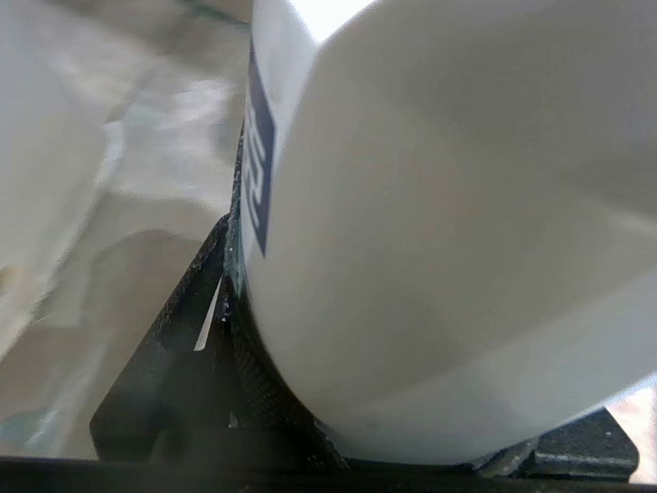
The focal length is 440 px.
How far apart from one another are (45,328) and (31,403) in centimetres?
4.2

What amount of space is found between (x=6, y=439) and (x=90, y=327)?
2.78 inches

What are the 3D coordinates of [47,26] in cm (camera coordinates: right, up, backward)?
(-22.4, 17.5, -33.2)

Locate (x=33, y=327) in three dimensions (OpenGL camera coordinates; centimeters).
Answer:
(-17.4, -4.8, -24.6)

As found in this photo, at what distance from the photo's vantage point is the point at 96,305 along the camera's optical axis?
263mm

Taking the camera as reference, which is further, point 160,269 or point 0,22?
point 160,269

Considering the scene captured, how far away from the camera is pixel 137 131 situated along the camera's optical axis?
1.060 feet

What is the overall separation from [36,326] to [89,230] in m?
0.068

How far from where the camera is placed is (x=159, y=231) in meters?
0.296

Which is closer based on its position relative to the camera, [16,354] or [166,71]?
[16,354]

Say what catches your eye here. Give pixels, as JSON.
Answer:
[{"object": "cleaner", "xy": [440, 239]}]

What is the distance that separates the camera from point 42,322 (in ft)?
0.816

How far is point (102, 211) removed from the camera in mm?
288

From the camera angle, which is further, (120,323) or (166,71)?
(166,71)

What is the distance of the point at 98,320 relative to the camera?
0.853 feet

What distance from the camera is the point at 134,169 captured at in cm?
30.9

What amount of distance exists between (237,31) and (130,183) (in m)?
0.186

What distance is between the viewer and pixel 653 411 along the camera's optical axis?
297mm
